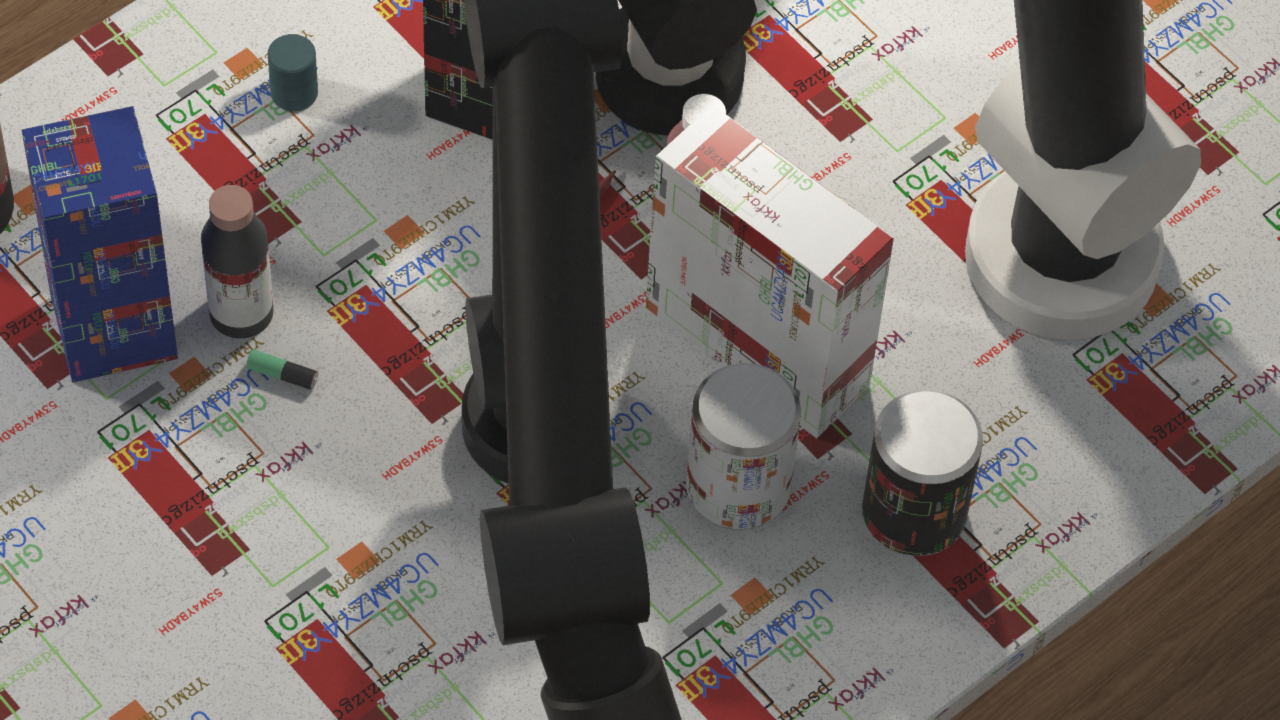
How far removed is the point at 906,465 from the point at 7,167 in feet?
2.274

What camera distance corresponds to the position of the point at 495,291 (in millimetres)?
2587

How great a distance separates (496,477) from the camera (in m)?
2.732

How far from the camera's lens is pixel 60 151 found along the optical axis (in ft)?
8.583

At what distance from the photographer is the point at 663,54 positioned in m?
2.806

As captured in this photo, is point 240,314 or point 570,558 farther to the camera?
point 240,314

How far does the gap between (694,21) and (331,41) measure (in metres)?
0.307

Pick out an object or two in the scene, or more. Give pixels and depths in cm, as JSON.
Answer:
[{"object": "cylinder", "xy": [292, 72], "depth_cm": 285.4}, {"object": "can", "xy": [742, 445], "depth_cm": 263.2}]

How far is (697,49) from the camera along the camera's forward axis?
282.2cm

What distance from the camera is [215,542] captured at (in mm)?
2704

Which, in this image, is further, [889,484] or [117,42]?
[117,42]

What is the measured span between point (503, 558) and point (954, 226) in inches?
31.27

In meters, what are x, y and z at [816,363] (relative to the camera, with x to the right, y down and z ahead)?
(0.122, 0.002, 2.688)

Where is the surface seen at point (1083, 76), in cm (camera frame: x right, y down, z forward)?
(29.0, -18.6, 254.9)

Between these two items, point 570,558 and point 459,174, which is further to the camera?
point 459,174

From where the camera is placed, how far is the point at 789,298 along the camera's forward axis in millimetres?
2653

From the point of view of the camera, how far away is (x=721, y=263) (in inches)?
105.85

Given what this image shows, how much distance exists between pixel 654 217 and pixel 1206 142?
1.518 ft
